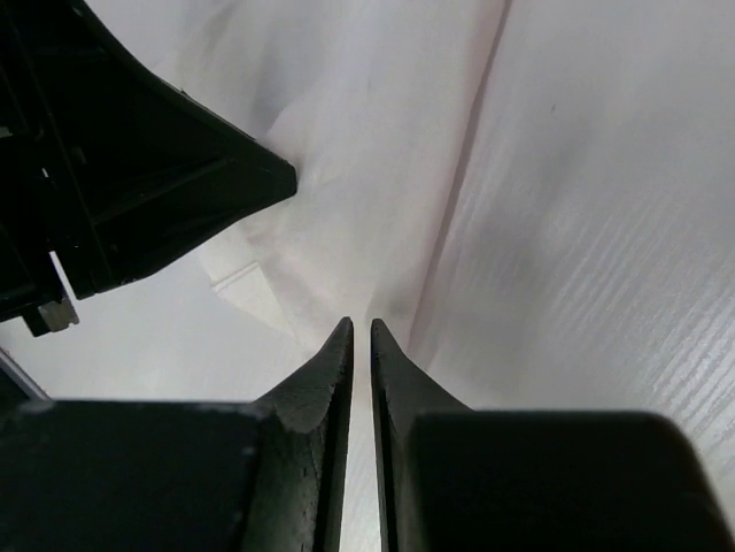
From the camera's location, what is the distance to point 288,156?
184 mm

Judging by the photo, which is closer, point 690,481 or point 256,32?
point 690,481

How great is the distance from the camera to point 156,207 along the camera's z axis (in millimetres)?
139

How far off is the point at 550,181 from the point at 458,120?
0.036 m

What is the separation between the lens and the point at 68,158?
0.106 meters

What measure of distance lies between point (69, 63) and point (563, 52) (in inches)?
5.25

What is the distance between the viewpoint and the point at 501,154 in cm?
14.6

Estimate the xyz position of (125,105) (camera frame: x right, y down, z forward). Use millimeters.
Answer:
(-65, -45, 119)

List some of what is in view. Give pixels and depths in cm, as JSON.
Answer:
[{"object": "napkin", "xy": [379, 173], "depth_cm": 16.7}]

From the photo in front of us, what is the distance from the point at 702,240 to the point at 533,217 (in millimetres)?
46

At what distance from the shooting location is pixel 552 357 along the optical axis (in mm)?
148

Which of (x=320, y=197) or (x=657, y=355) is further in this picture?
(x=320, y=197)

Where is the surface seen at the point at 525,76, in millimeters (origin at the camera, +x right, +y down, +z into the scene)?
(49, -62, 139)

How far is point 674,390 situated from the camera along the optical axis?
133 millimetres

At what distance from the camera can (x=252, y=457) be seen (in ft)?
0.117

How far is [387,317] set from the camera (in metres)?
0.174

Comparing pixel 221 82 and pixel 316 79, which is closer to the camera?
pixel 316 79

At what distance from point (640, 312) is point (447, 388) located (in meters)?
0.069
